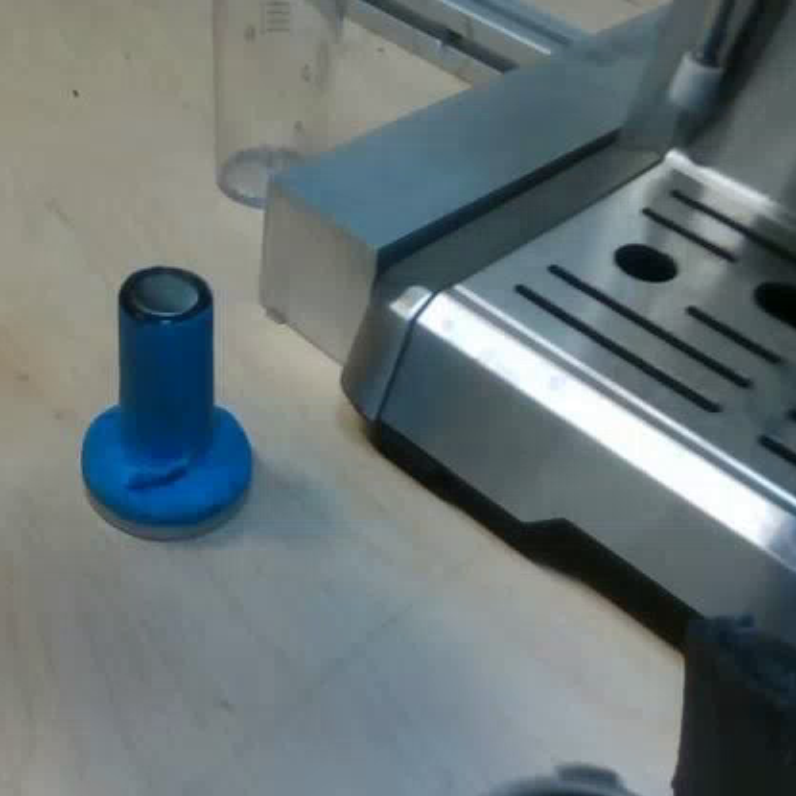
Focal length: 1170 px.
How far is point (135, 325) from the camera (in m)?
0.301
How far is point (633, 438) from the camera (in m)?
0.301
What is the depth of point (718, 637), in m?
0.100
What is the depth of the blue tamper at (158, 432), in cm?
33.4
